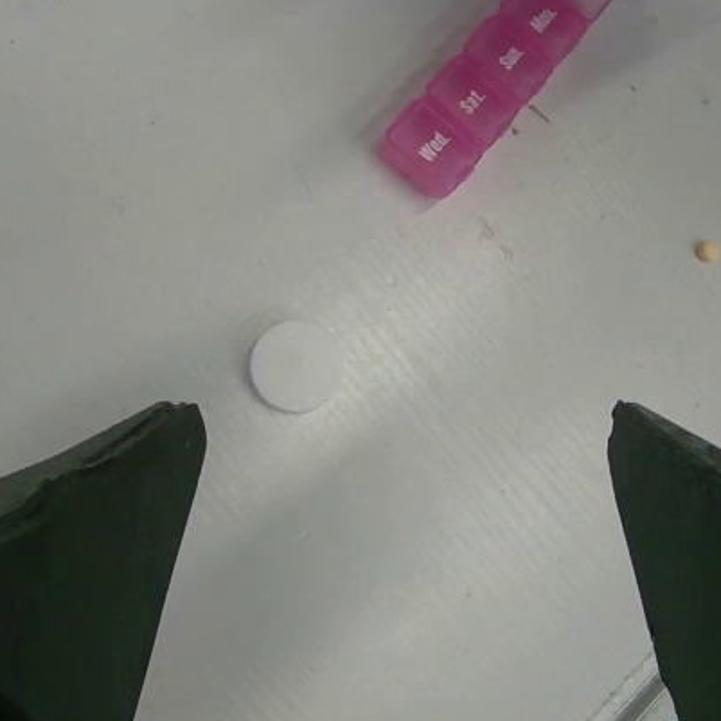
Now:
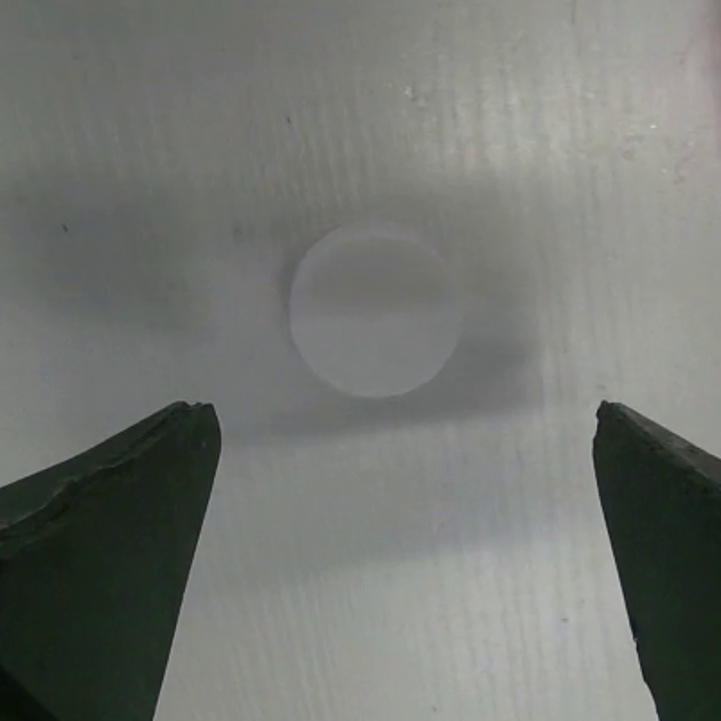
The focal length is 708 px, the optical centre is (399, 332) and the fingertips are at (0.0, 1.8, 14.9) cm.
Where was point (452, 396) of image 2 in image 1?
[357, 389]
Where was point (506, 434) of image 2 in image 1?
[397, 396]
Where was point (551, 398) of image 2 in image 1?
[408, 365]
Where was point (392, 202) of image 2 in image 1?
[276, 312]
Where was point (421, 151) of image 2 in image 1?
[276, 282]
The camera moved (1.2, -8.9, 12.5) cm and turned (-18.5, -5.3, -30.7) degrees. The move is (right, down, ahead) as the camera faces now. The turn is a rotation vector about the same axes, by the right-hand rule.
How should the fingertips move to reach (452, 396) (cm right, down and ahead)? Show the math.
Match in image 1: (357, 389)
Lens distortion: small
Without the rotation = (357, 389) rotated by (18.5, 5.3, 30.7) degrees = (457, 155)
Parallax in y = 155 − 396 = -241 px
Pixels from centre = 155 − 332 = -177 px
Depth = (focal length × move down − pixels from centre × move ahead) / parallax = (708 × (-8.9) − (-177) × 12.5) / (-241) = (-6301.2 − (-2212.5)) / (-241) = -4088.7 / (-241) = 17.0 cm
Right of the camera = (x − centre x) × depth / focal length = (452 − 399) × 17.0 / 708 = 1.3 cm
Down from the camera = (y − centre y) × depth / focal length = (396 − 332) × 17.0 / 708 = 1.5 cm
From the fingertips = (right, down, depth) − fingertips = (1.3, 1.5, 17.0) − (0.0, 1.8, 14.9) = (1.3, -0.3, 2.1) cm
If I closed now, would that point be between the fingertips? no
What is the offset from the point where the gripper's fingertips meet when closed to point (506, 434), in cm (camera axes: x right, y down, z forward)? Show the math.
Match in image 1: (397, 396)
Lens distortion: small
Without the rotation = (397, 396) rotated by (18.5, 5.3, 30.7) degrees = (489, 182)
Parallax in y = 182 − 434 = -252 px
Pixels from centre = 182 − 332 = -150 px
Depth = (focal length × move down − pixels from centre × move ahead) / parallax = (708 × (-8.9) − (-150) × 12.5) / (-252) = (-6301.2 − (-1875)) / (-252) = -4426.2 / (-252) = 17.6 cm
Right of the camera = (x − centre x) × depth / focal length = (506 − 399) × 17.6 / 708 = 2.7 cm
Down from the camera = (y − centre y) × depth / focal length = (434 − 332) × 17.6 / 708 = 2.5 cm
From the fingertips = (right, down, depth) − fingertips = (2.7, 2.5, 17.6) − (0.0, 1.8, 14.9) = (2.7, 0.7, 2.7) cm
If I closed now, would that point be between the fingertips? no
